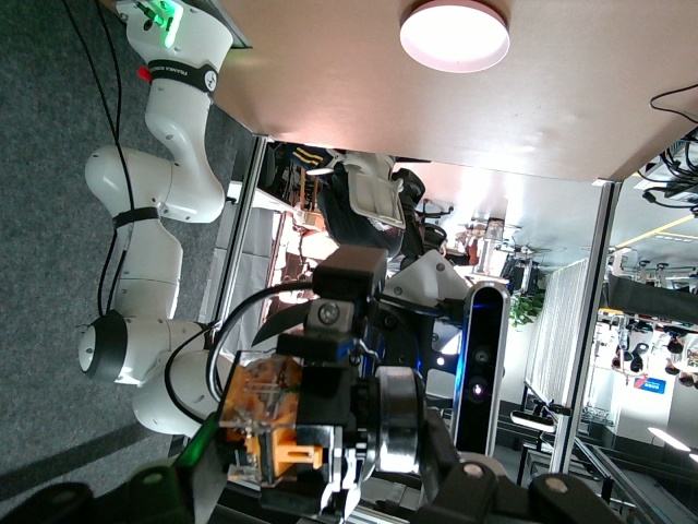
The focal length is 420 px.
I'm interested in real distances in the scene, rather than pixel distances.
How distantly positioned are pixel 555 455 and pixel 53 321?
4.394 ft

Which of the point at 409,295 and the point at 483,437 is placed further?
the point at 409,295

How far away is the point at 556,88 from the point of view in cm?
83.6

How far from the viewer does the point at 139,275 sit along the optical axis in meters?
0.657

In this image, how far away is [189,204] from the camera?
807 mm

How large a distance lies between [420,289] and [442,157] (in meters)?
1.146

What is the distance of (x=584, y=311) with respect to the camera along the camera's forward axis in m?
1.251

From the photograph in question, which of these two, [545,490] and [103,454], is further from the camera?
[103,454]

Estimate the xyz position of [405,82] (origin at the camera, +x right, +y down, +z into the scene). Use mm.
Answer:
(115, -404, 924)

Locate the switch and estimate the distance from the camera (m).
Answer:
(285,419), 0.132 m

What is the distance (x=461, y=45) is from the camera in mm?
745

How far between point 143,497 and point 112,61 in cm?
107.3

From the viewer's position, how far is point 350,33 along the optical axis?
2.553ft

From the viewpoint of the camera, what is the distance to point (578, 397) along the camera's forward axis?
1.199 metres

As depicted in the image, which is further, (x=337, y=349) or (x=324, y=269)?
(x=324, y=269)

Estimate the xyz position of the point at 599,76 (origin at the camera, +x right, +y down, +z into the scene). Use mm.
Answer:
(456, -350, 774)

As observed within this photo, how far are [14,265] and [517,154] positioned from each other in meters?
1.240

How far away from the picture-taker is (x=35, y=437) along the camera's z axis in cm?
93.1
